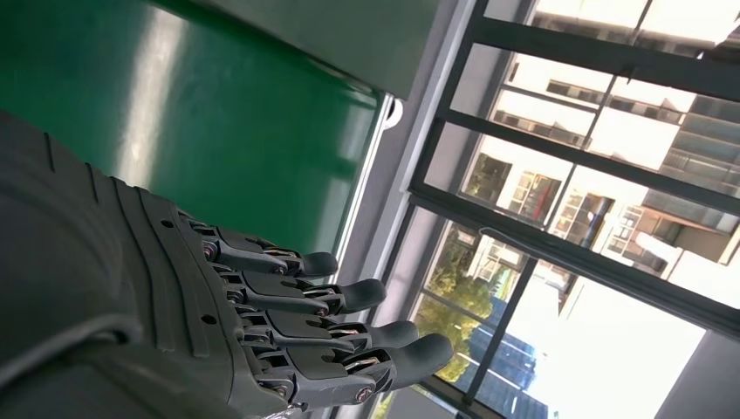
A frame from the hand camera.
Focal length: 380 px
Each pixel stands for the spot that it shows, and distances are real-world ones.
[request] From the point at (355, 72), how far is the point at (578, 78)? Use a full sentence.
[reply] The actual distance between the point at (355, 72) and the point at (578, 78) is close to 234.3 centimeters.
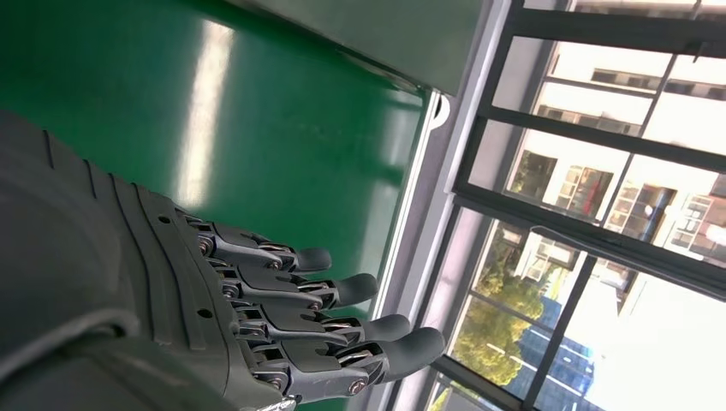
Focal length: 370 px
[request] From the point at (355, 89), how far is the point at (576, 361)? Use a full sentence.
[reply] The actual distance between the point at (355, 89) and the point at (576, 361) is close to 274.8 centimeters.
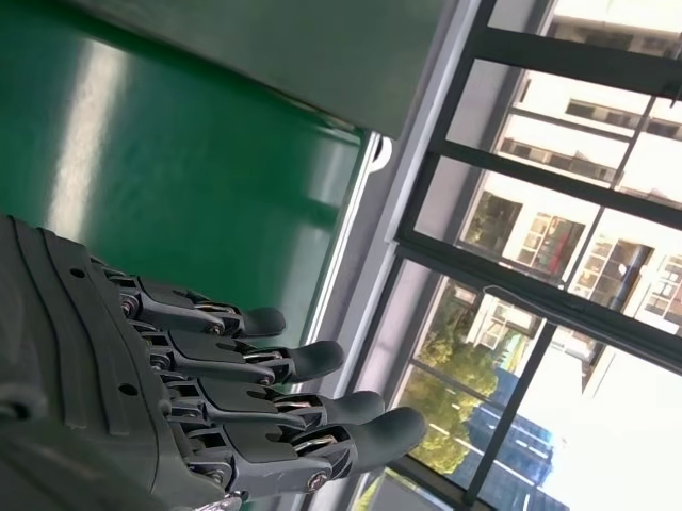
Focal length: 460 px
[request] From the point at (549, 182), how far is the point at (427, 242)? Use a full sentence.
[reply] The actual distance between the point at (549, 182) and the point at (427, 242) is close to 72.2 centimeters.
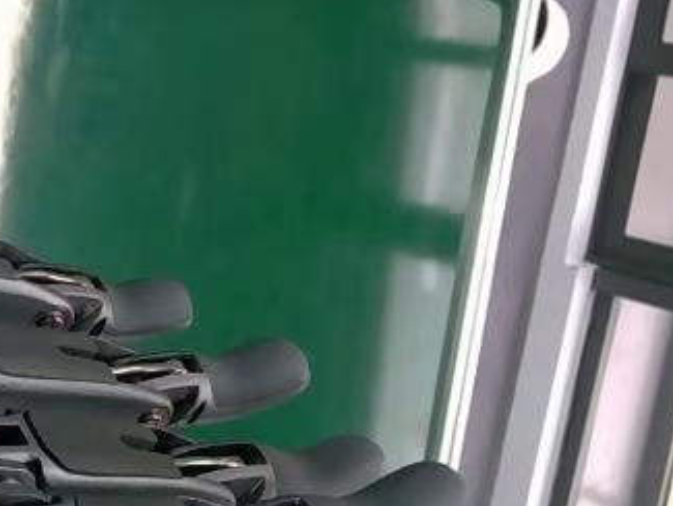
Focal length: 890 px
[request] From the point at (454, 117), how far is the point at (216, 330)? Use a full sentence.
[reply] The actual distance between the point at (454, 117) and the point at (216, 330) is close to 25.4 centimeters.
